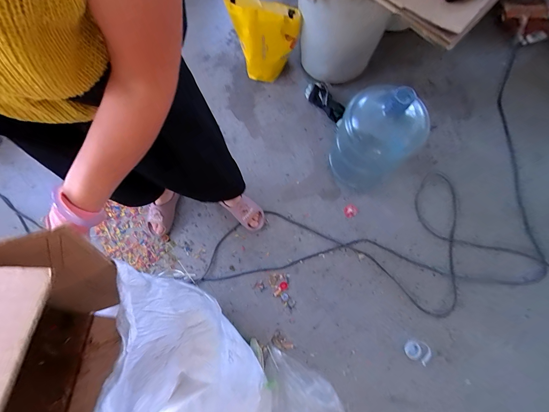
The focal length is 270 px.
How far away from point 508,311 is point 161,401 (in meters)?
1.212

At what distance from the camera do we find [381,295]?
3.415 feet

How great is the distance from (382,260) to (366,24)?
2.852 ft

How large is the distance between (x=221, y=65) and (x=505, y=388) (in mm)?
1786

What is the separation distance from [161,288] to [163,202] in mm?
635

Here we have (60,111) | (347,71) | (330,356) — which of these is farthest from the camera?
(347,71)

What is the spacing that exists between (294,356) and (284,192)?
0.646m

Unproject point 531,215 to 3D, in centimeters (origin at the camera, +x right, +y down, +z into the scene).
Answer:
(106.9, 4.1, 111.3)

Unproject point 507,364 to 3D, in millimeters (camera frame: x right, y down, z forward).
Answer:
(857, 582, 985)

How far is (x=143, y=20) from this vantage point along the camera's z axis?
237mm

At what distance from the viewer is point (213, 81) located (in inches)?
50.99

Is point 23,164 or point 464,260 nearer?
point 464,260

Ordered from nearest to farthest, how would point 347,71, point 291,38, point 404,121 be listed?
point 404,121 < point 291,38 < point 347,71

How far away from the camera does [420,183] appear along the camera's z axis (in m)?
1.149

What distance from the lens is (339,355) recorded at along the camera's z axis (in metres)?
1.004

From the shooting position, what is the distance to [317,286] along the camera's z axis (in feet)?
3.513

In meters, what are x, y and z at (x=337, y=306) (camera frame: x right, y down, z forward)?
(0.246, 0.395, 1.047)

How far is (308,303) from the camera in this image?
41.57 inches

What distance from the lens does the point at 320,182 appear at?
3.787 feet

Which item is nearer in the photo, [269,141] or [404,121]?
[404,121]

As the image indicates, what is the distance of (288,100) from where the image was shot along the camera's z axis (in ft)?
4.159

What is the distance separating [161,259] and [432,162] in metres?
1.225
